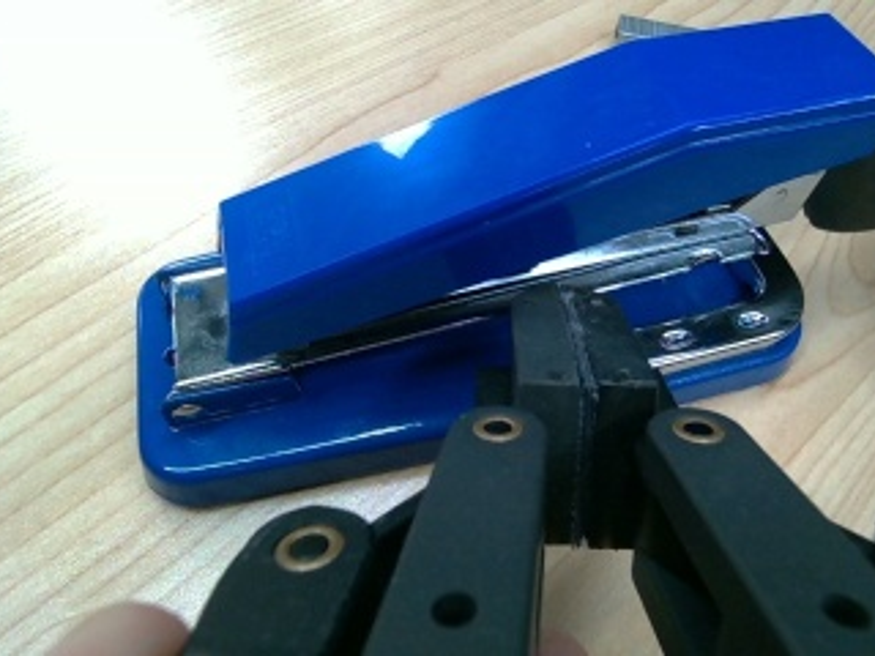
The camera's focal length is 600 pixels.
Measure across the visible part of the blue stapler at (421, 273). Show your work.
True span ≈ 13.1 cm
Endpoints: (140, 338), (812, 184)
Apparent span = √((812 − 140)² + (338 − 184)²) = 689 px
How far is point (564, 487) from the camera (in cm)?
7.2
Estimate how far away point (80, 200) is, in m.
0.14
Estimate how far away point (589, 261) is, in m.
0.10
